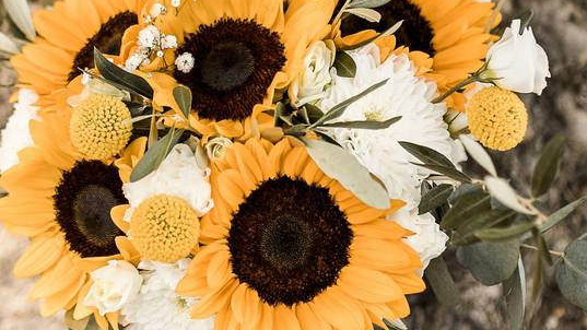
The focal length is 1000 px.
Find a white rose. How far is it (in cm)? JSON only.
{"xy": [18, 130], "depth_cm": 55.2}
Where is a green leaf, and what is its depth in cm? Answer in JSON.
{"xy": [348, 172], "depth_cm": 46.9}
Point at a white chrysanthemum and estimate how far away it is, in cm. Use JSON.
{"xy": [389, 107], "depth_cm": 49.7}
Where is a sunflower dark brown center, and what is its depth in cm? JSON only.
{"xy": [289, 240], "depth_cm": 50.4}
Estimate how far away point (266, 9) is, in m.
0.52
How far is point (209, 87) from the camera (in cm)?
51.2
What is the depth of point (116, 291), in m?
0.51
